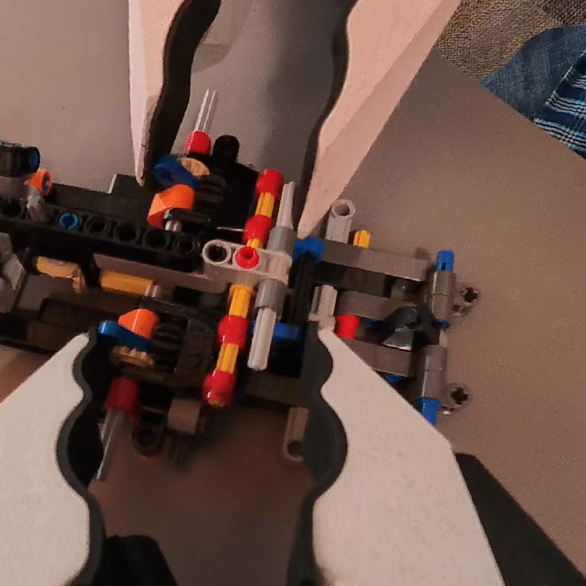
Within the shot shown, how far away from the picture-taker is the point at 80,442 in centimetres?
9.3

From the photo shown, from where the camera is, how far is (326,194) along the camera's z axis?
0.501 ft

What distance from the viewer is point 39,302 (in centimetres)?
14.7

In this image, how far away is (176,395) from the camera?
13.8cm

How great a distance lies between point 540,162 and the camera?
0.212 m

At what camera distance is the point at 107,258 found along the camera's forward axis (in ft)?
0.471

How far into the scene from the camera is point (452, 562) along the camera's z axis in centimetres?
7.2

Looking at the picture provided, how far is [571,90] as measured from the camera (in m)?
0.351

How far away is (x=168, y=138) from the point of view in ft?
0.513
